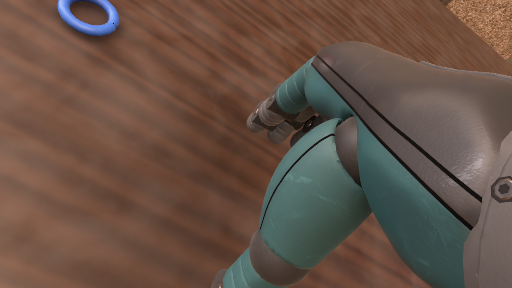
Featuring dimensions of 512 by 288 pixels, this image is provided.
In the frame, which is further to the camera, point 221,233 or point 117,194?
point 221,233

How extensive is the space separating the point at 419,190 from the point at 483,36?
221.4 centimetres

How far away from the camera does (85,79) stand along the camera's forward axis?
0.778 feet

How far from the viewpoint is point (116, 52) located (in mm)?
262

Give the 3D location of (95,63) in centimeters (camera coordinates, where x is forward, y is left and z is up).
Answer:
(24.7, 12.0, 6.0)

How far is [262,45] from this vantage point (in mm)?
368

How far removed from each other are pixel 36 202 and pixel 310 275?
0.19 meters

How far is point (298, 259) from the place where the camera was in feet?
0.33

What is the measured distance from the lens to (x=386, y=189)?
2.75 inches

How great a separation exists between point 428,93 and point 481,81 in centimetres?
1.0

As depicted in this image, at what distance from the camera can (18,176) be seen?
7.38 inches

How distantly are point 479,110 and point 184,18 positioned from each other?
1.004 feet

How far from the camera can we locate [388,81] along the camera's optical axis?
0.08m

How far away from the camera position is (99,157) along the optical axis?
216 mm

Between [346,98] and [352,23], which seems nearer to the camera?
[346,98]

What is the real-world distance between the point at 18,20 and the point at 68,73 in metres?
0.05

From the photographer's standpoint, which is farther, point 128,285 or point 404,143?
point 128,285

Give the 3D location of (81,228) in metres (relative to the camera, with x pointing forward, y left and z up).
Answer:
(0.192, 0.101, -0.049)

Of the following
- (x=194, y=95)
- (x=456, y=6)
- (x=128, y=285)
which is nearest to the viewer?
(x=128, y=285)

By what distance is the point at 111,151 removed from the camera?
22.2 centimetres

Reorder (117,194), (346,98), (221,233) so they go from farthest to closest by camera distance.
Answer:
(221,233) > (117,194) > (346,98)

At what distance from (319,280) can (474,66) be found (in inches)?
28.75

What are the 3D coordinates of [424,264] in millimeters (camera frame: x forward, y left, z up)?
(65, -33, -24)
